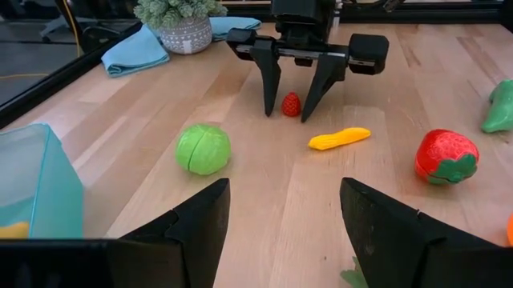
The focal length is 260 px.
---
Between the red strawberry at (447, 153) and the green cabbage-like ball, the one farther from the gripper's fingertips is the red strawberry.
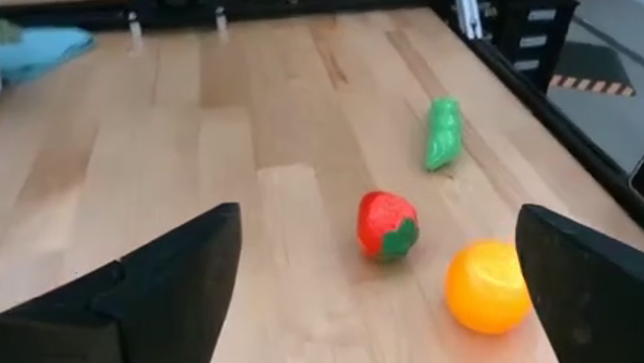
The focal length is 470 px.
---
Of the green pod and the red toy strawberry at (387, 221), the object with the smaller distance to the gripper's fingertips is the red toy strawberry.
